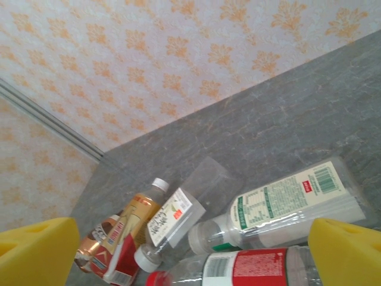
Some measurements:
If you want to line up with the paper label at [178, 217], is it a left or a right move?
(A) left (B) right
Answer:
A
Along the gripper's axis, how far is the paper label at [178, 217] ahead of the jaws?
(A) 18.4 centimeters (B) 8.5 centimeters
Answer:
A
